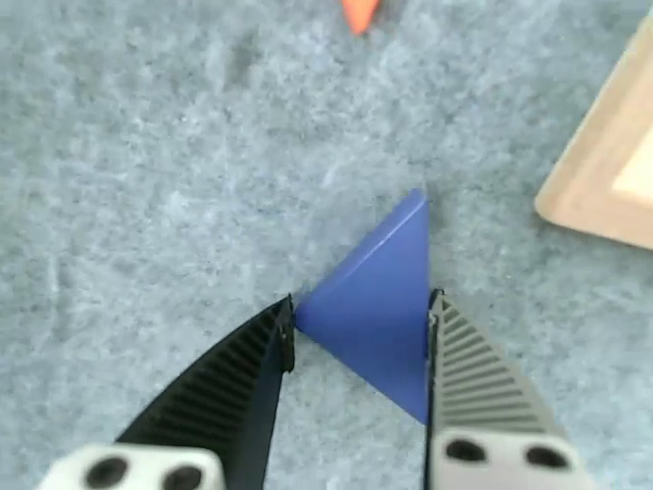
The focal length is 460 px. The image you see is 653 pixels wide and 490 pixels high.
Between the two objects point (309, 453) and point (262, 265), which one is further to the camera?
point (309, 453)

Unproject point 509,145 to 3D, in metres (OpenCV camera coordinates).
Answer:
(0.042, -0.023, 0.106)

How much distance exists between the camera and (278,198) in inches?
4.24

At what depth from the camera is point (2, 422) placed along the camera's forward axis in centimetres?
13.6

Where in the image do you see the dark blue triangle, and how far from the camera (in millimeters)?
(382, 306), 116 millimeters

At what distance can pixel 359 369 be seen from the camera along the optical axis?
4.94 inches

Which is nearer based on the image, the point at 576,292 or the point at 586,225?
the point at 586,225

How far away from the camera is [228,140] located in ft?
0.327

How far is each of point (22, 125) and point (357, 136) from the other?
69 mm

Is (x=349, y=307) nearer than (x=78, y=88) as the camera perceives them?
No

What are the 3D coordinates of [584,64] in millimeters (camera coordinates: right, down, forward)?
(55, -38, 98)

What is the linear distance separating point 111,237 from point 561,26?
10.8 centimetres

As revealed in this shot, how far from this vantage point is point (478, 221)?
0.116m

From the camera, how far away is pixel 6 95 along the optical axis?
91 mm

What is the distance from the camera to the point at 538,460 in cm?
7.3

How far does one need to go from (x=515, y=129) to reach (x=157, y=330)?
0.103 metres

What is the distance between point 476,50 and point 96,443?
0.499ft

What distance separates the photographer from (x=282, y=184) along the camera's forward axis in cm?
10.6
